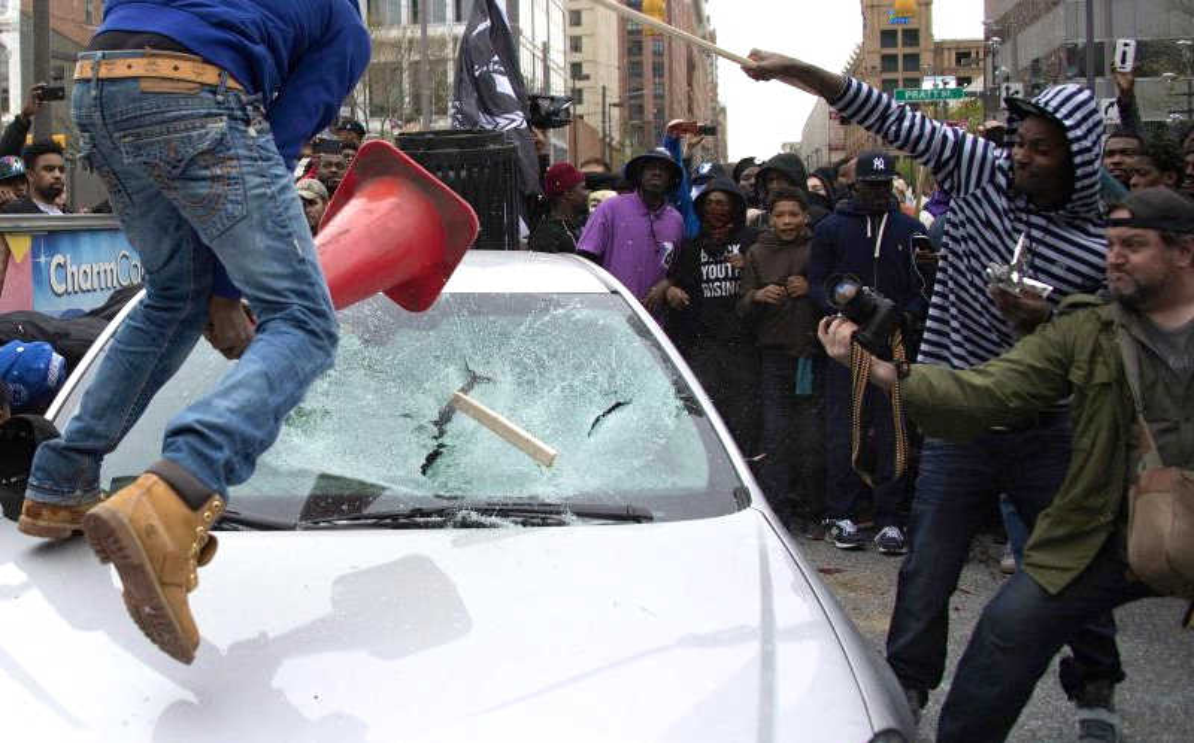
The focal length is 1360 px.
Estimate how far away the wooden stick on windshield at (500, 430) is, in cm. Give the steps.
Endpoints: (452, 395), (555, 462)
Physical size ≈ 27.4 cm
Size in the image = √((555 - 452)² + (462 - 395)²) = 123 px
Distance from the camera = focal length × physical size / size in the image = 1360 × 27.4 / 123 = 303.0 cm
